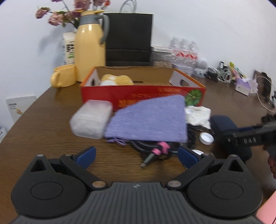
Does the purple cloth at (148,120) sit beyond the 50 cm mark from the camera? No
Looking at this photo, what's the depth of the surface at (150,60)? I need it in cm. Approx. 63.7 cm
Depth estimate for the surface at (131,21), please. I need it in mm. Approx. 517 mm
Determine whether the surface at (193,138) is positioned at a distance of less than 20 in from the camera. Yes
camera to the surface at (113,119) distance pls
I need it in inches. Approx. 10.0 in
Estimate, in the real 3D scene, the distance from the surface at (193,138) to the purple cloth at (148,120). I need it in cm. Approx. 9.6 cm
